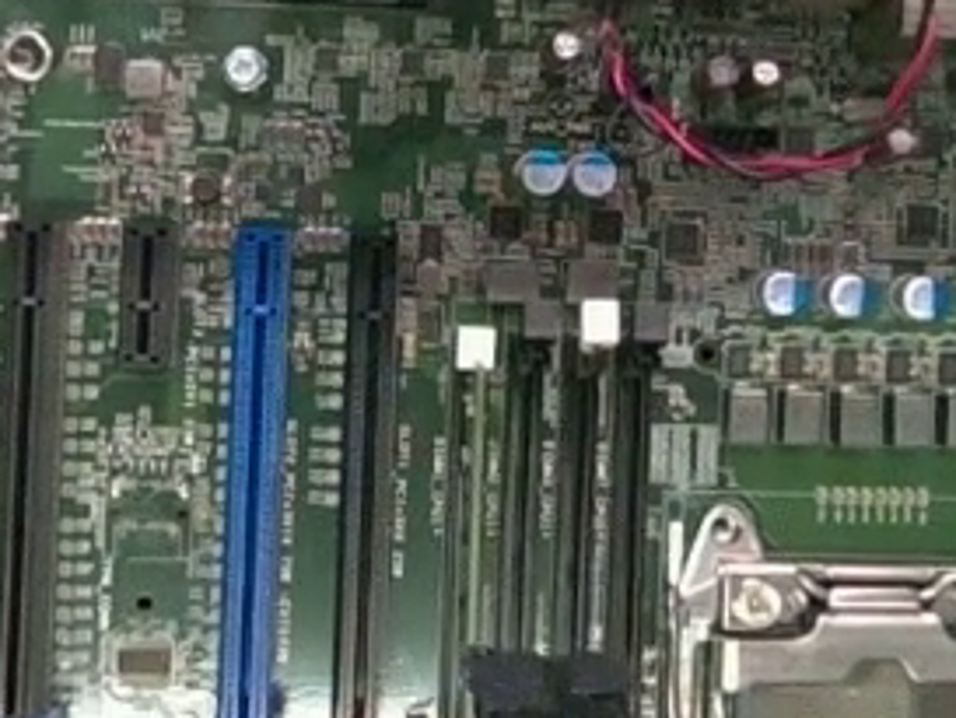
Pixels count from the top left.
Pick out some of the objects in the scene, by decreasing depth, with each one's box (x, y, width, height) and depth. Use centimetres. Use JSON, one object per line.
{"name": "black memory slot", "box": [602, 347, 53, 336], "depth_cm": 25.9}
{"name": "black memory slot", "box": [494, 343, 56, 308], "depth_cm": 25.9}
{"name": "black memory slot", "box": [550, 347, 56, 308], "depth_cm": 25.8}
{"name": "black expansion slot", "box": [116, 217, 66, 151], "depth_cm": 25.1}

